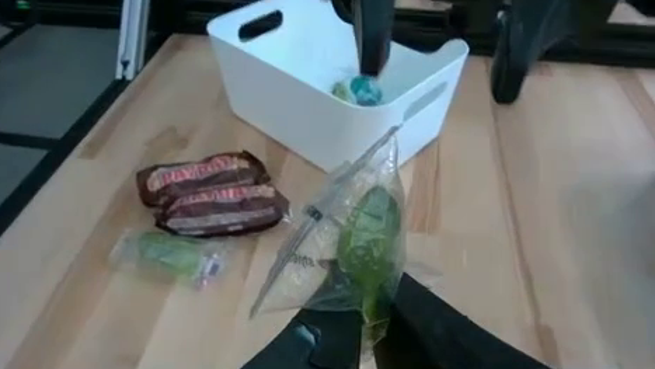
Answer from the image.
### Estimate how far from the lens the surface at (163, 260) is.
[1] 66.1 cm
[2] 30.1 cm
[2]

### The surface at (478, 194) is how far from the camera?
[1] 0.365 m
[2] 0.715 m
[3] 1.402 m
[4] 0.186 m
[1]

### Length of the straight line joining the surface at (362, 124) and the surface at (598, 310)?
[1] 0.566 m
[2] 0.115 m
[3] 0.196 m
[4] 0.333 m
[3]

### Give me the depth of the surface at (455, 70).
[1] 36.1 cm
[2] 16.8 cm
[1]

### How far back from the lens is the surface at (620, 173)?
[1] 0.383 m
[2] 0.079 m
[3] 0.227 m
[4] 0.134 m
[1]

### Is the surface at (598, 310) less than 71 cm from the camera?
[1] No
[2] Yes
[2]

